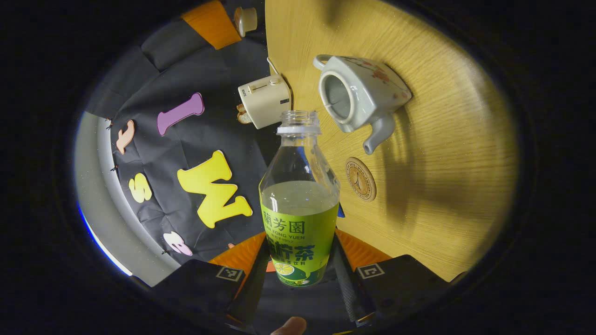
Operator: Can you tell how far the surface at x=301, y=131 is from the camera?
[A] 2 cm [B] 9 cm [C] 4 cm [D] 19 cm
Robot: B
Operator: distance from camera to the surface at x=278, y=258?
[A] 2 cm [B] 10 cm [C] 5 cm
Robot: B
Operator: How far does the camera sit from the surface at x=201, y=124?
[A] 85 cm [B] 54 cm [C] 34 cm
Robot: B
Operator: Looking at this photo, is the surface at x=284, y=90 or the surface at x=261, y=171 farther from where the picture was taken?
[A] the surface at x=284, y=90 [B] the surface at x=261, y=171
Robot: B
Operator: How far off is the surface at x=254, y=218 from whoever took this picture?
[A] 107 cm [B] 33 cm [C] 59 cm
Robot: C
